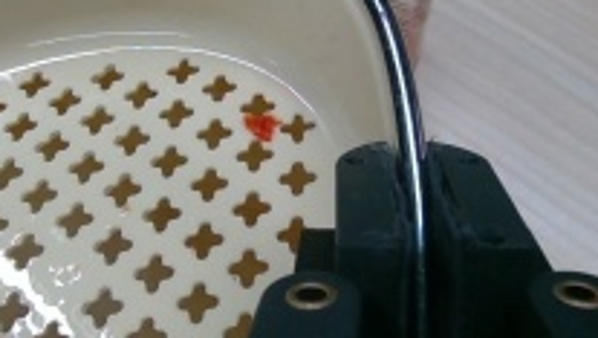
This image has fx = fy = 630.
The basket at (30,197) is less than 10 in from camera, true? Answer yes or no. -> yes
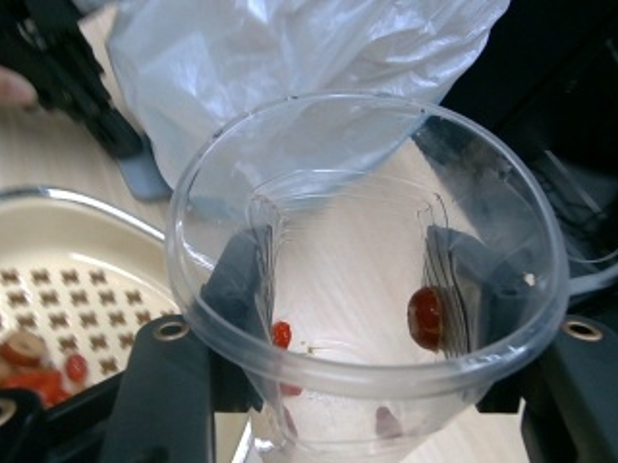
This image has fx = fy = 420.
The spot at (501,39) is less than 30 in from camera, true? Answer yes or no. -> no
